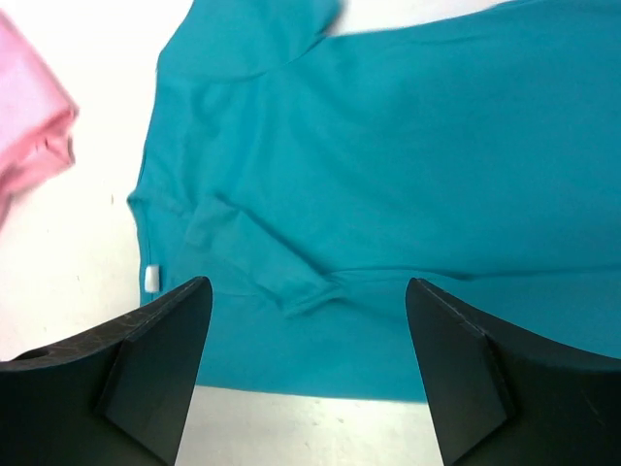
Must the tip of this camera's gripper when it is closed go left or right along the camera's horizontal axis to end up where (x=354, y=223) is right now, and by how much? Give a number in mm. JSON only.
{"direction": "right", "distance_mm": 41}

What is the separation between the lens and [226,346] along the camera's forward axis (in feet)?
1.13

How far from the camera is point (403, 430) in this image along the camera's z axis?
11.93 inches

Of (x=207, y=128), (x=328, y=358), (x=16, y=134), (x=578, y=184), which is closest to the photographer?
(x=578, y=184)

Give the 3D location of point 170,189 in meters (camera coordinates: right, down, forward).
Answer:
(-0.132, -0.040, 0.364)

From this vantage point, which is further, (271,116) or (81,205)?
(81,205)

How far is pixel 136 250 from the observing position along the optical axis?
37.9 cm

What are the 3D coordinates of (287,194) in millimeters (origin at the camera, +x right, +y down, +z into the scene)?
(-18, -32, 329)

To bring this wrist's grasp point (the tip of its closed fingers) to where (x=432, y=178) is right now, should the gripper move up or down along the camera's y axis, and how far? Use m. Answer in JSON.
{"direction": "up", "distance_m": 0.060}

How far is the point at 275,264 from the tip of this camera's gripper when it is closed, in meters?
0.18

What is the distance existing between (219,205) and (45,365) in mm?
291

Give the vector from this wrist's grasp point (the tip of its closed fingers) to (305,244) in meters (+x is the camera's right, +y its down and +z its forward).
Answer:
(0.000, -0.008, 0.175)

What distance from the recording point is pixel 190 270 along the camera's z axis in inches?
14.04

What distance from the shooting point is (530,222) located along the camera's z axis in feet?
0.90

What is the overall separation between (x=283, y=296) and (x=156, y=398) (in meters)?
0.23

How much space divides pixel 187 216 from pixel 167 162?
57 millimetres

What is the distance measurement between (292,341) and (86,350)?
10.30 inches

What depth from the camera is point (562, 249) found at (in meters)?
0.27

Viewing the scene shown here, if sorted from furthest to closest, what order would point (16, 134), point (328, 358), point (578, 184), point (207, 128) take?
point (16, 134), point (207, 128), point (328, 358), point (578, 184)

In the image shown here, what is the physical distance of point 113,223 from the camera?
1.272 ft

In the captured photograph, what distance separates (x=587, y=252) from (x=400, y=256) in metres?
0.13

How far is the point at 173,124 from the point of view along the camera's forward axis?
1.188 ft

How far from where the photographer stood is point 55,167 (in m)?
0.41

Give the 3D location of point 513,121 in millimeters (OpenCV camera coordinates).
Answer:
(151, -81, 279)

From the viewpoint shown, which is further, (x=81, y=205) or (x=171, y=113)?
(x=81, y=205)

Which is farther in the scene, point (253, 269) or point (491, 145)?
point (253, 269)

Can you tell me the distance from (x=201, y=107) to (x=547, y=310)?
331 mm
